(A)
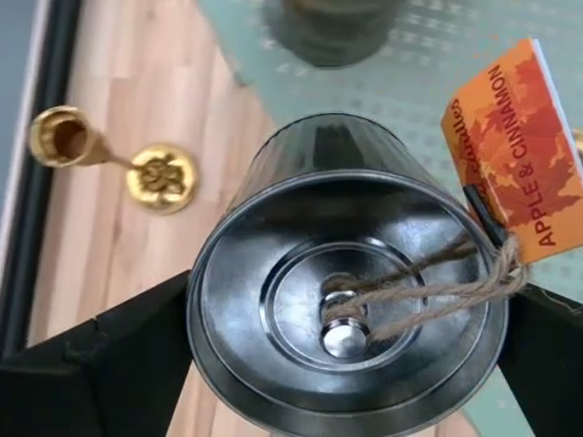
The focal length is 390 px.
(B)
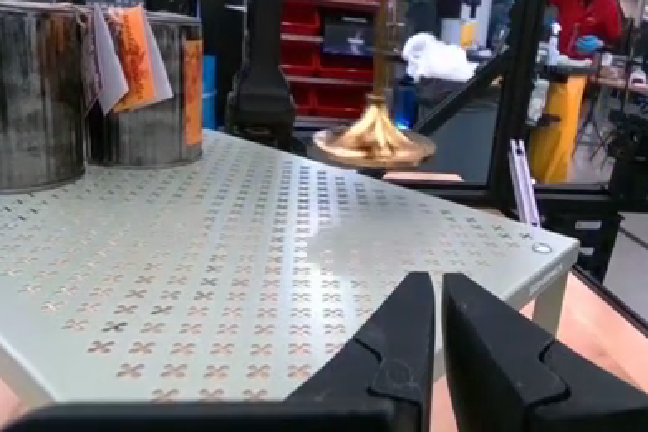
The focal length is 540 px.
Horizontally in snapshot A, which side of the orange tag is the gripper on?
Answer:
Left.
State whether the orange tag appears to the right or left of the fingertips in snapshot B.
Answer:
Left.
